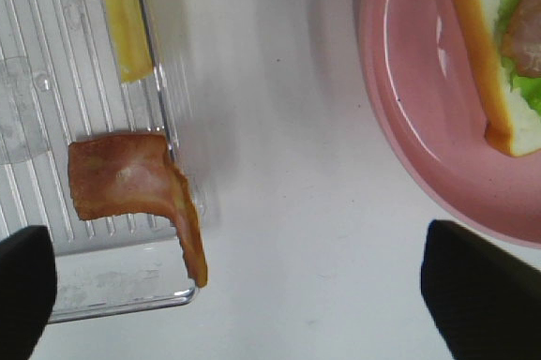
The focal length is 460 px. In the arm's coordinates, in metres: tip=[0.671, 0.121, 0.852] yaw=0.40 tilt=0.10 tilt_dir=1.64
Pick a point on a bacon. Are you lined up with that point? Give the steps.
Bacon: at (121, 173)
Where the gripper would land: (227, 131)
Offset right in the picture ≈ -0.053 m
Offset up in the picture ≈ -0.021 m
Picture right, in the arm's axes = (cos(yaw), sin(yaw)) = (cos(0.40), sin(0.40)) = (0.921, 0.389)
Picture up, in the arm's axes = (-sin(yaw), cos(yaw)) = (-0.389, 0.921)
Move = offset right · picture right + offset up · picture up = -0.053 · (0.921, 0.389) + (-0.021) · (-0.389, 0.921) = (-0.041, -0.040) m
Goal = tip + move = (0.671, 0.121) + (-0.041, -0.040) = (0.630, 0.081) m
Distance to move = √((-0.041)² + (-0.040)²) = 0.057 m
Lined up (within 0.02 m)? 0.057 ≥ 0.02, so no
